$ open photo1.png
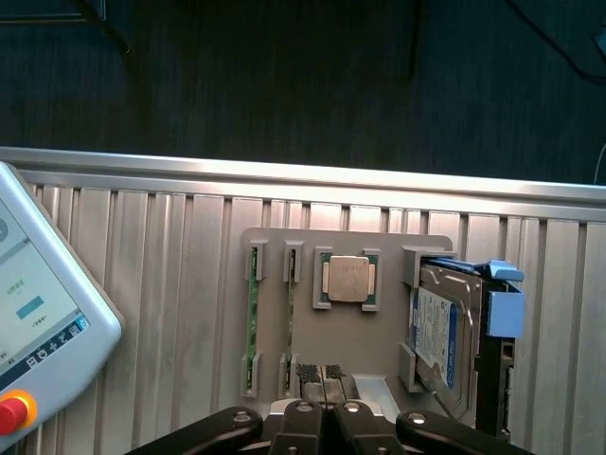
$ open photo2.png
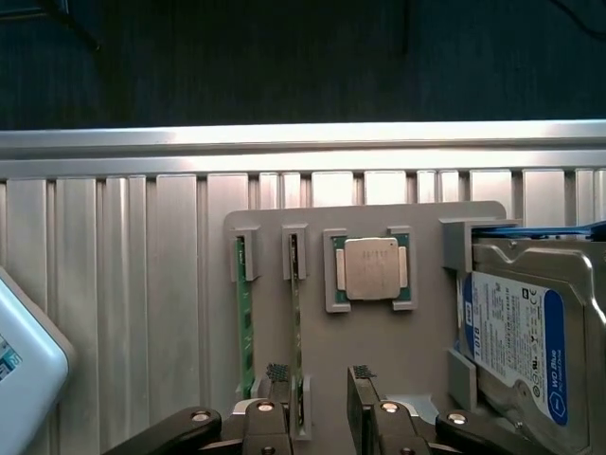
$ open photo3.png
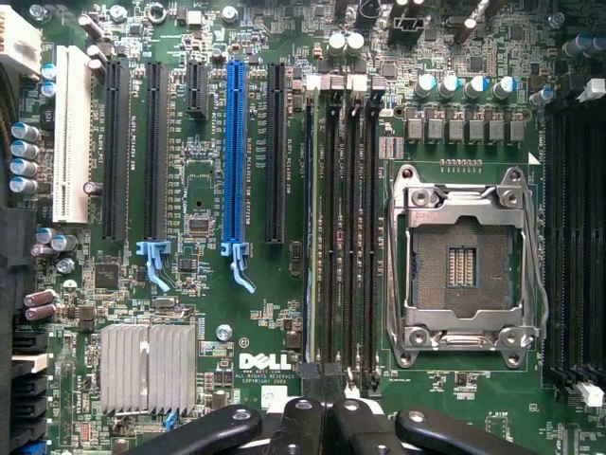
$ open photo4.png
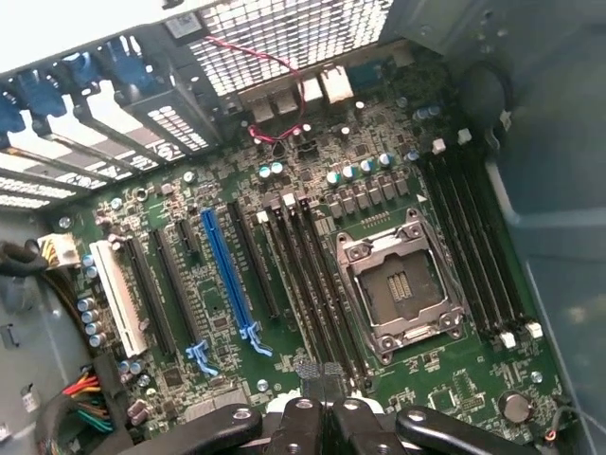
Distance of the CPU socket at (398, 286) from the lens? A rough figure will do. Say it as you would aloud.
twenty-eight centimetres
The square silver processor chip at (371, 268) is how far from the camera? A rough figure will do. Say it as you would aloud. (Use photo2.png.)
twenty-six centimetres
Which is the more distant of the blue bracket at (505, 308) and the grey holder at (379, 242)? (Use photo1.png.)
the grey holder
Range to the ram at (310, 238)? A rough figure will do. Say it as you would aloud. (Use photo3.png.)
nineteen centimetres
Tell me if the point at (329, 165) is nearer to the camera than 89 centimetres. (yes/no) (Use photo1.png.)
no
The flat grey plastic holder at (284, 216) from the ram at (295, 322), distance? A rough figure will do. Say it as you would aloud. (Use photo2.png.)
eight centimetres
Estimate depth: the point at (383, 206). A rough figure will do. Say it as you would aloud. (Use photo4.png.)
twenty-eight centimetres
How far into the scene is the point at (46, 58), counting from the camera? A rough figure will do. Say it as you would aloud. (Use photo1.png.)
one hundred twenty-seven centimetres
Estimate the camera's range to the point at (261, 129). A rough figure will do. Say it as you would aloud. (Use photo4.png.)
twenty-eight centimetres
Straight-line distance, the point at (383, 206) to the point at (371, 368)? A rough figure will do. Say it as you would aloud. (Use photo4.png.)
twelve centimetres
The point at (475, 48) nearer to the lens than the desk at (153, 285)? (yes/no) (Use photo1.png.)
no
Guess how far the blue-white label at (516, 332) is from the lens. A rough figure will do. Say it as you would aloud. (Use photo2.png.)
nineteen centimetres
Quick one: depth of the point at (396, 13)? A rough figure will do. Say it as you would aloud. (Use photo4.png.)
twenty-two centimetres
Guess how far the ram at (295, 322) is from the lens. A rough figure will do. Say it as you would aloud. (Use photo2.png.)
twenty-six centimetres
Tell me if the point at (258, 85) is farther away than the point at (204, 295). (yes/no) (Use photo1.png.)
yes
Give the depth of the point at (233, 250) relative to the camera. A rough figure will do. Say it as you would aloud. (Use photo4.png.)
twenty-eight centimetres
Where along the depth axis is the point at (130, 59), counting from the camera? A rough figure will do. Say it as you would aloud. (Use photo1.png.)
one hundred twenty-six centimetres
